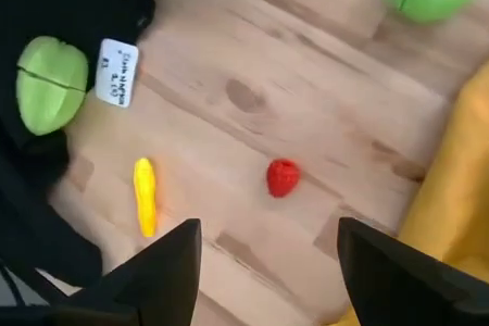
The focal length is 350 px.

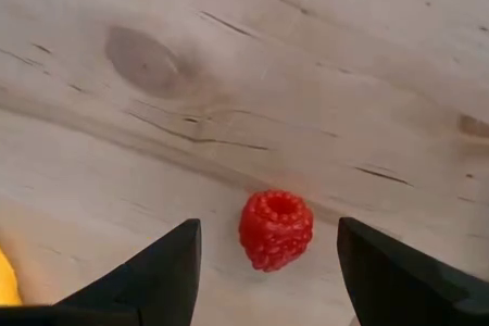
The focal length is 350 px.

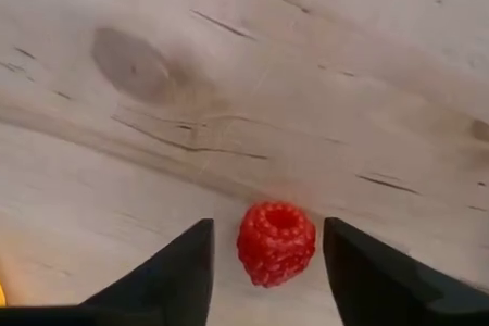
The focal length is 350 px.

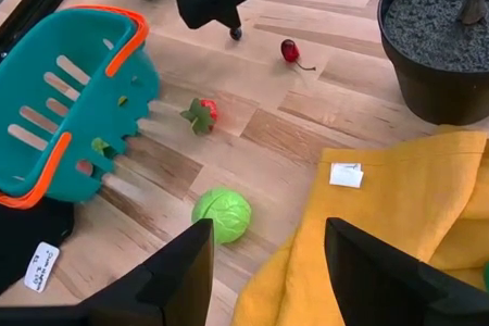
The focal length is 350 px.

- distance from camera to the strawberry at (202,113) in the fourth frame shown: 14.4 in
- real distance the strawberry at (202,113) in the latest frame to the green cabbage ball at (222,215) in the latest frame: 4.7 in
